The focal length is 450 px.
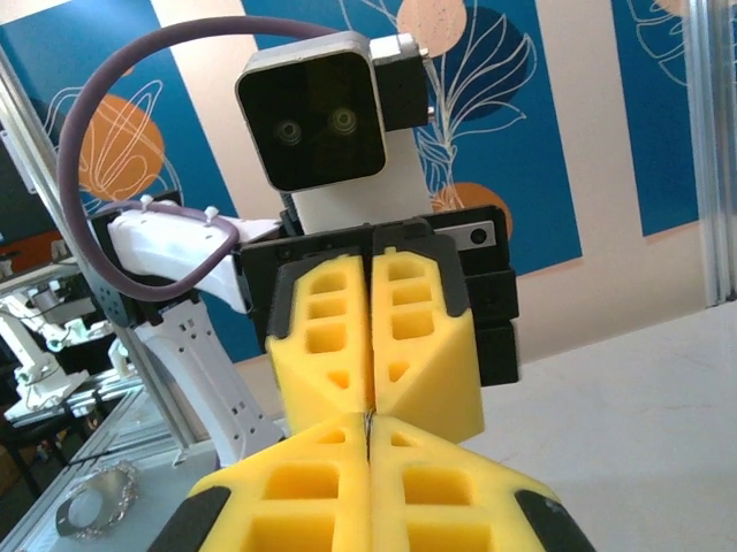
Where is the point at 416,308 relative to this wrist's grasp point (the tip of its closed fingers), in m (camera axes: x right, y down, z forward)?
(0.011, -0.025, 0.022)

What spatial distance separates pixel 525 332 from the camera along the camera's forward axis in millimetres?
829

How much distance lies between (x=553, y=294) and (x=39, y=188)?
86.2cm

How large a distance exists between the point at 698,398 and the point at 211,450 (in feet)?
2.500

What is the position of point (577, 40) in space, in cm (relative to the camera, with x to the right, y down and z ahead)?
(32.3, -36.0, 68.5)

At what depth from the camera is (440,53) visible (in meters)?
0.684

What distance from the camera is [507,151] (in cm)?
73.0

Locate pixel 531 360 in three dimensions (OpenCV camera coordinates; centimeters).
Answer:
(30.9, 15.8, 84.5)

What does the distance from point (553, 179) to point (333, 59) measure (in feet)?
2.294

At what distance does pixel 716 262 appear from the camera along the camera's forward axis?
30.73 inches

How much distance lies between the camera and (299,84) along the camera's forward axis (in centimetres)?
13.6

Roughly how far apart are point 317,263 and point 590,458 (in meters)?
0.544

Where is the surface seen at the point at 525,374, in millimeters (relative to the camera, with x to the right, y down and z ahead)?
(261, 161, 739)

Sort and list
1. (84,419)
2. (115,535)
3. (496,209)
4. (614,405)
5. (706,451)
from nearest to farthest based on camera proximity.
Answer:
(496,209) < (706,451) < (614,405) < (115,535) < (84,419)

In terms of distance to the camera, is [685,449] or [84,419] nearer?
[685,449]

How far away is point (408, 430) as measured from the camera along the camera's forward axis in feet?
0.270

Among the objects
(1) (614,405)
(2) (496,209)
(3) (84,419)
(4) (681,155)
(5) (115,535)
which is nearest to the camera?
(2) (496,209)

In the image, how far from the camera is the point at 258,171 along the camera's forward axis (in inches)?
28.55

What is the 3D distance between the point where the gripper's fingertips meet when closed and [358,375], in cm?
1.4

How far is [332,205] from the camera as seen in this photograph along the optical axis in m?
0.173

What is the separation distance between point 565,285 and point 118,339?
3.578ft

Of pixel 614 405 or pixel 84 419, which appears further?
pixel 84 419

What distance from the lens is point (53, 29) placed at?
2.143 ft

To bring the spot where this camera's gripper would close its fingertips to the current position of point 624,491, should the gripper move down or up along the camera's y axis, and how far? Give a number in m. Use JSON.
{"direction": "down", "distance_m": 0.203}

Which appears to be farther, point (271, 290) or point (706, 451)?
point (706, 451)

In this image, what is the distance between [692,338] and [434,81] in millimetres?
563

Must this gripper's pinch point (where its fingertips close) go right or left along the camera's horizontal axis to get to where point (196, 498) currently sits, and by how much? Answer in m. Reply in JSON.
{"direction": "left", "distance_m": 0.024}
